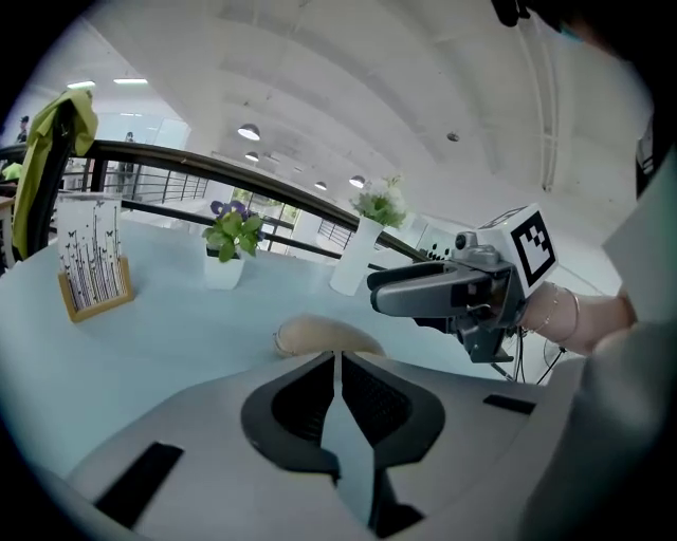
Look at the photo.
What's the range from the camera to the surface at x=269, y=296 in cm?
~31.0 centimeters

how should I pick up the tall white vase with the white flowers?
Grip it gently around the body and keep it upright so it doesn't tip or crush the flowers.

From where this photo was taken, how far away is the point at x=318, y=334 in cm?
~19.8 centimeters

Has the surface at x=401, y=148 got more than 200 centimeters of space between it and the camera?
Yes

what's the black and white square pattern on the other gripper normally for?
It's a fiducial marker, normally used so a camera can track the position and orientation of the device.

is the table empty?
No, there are several things on it, including two vases or pots with plants.

